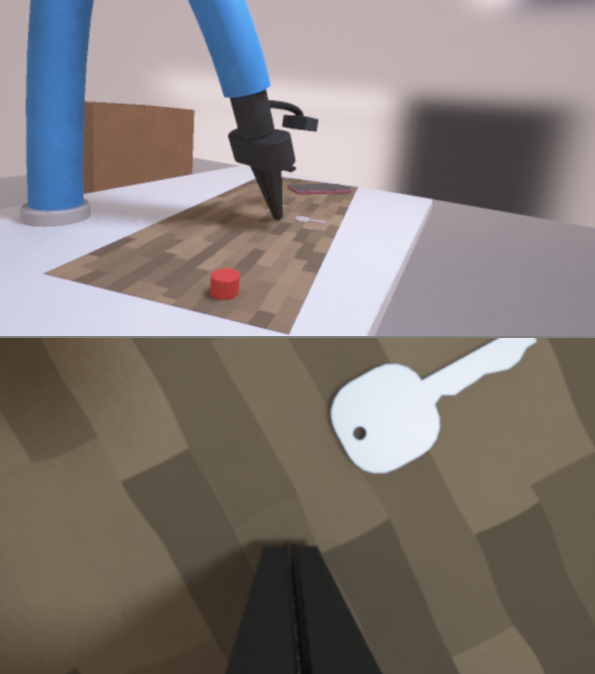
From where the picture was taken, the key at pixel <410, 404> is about 0.152 m away.
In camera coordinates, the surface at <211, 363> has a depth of 0.149 m.
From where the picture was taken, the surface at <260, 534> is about 0.159 m away.
